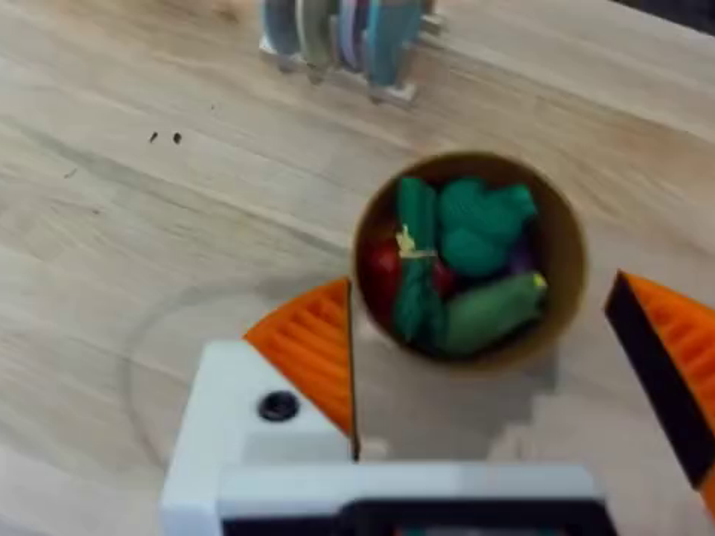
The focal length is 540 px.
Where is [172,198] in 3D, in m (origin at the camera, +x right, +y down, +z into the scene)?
(-0.145, -0.054, 0.421)

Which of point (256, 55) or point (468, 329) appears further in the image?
point (256, 55)

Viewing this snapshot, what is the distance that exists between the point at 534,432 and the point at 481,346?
10.6 cm

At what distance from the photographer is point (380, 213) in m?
0.345

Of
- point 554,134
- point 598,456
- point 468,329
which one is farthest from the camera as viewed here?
point 554,134

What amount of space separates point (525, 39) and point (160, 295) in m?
0.353

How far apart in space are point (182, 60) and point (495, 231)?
0.292 metres

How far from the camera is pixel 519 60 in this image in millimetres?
440

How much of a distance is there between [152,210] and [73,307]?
0.094 metres

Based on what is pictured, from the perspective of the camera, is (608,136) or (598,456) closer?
(598,456)

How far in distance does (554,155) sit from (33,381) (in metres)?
0.434

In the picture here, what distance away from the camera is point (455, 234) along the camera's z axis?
0.323 m

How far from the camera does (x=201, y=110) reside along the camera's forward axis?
0.431m

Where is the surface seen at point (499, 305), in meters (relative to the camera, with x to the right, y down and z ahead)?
(0.086, 0.023, 0.328)

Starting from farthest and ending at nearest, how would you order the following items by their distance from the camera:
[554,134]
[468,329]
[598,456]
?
1. [554,134]
2. [598,456]
3. [468,329]

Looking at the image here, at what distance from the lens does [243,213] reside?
420 millimetres

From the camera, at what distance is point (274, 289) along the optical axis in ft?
1.352

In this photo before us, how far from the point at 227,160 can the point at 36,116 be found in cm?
15.7

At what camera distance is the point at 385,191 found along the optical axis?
1.072ft

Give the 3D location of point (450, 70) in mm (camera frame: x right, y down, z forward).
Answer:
(75, -158, 438)

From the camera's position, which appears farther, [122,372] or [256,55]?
[256,55]

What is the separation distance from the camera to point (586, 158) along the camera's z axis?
0.429m

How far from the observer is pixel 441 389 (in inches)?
15.88
